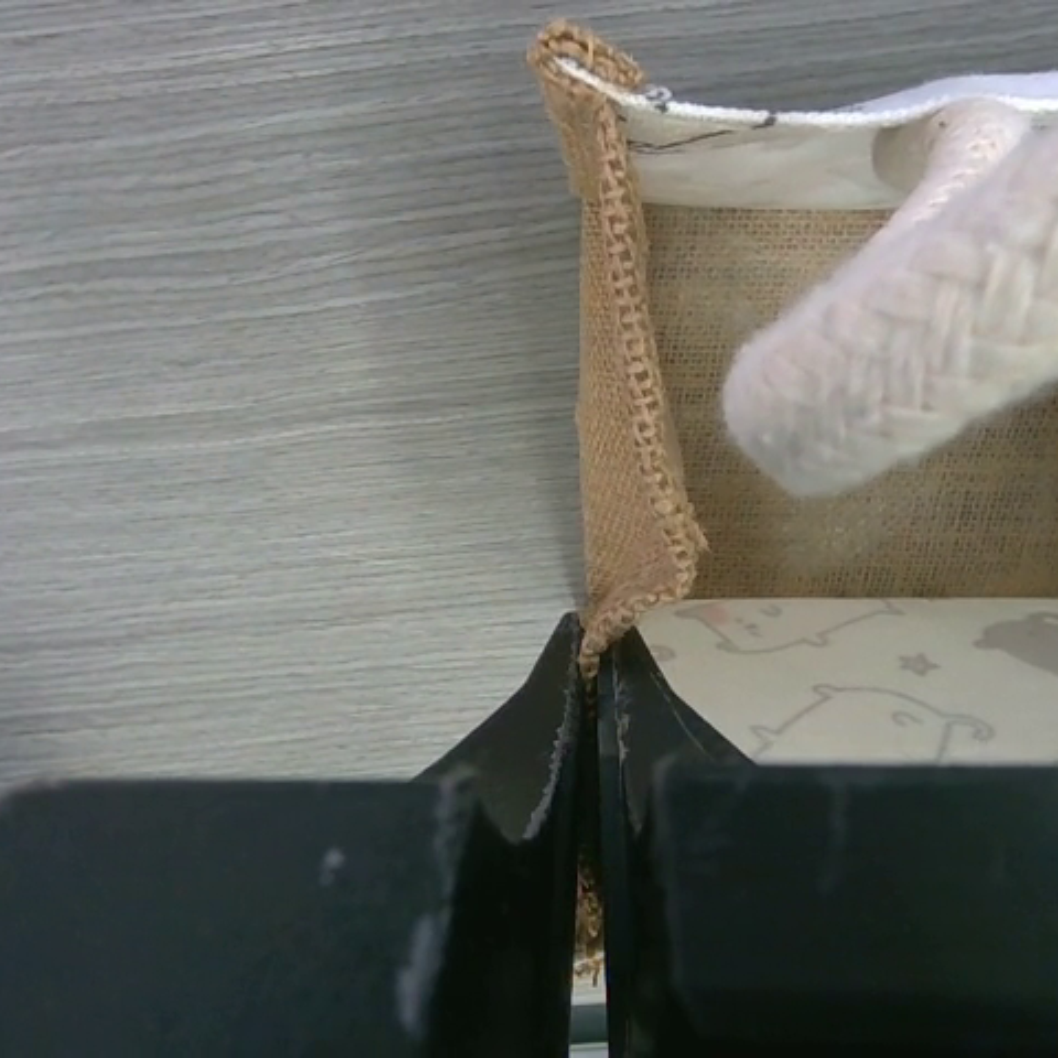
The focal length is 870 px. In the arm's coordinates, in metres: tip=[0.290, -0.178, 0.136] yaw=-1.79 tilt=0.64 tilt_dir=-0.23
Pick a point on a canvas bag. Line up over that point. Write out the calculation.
Canvas bag: pixel (719, 210)
Going straight down, the gripper lands at: (596, 500)
Offset right in the picture ≈ 0.034 m
Offset up in the picture ≈ 0.083 m
Picture right, in the arm's axes = (cos(yaw), sin(yaw)) = (cos(-1.79), sin(-1.79)) = (-0.217, -0.976)
Picture up, in the arm's axes = (-sin(yaw), cos(yaw)) = (0.976, -0.217)
Move = offset right × picture right + offset up × picture up = 0.034 × (-0.217, -0.976) + 0.083 × (0.976, -0.217) = (0.074, -0.051) m
Target = tip + move = (0.290, -0.178) + (0.074, -0.051) = (0.364, -0.229) m
Distance to move = √(0.074² + (-0.051)²) = 0.090 m
Lined up before moving (within 0.02 m)? 0.090 ≥ 0.02, so no
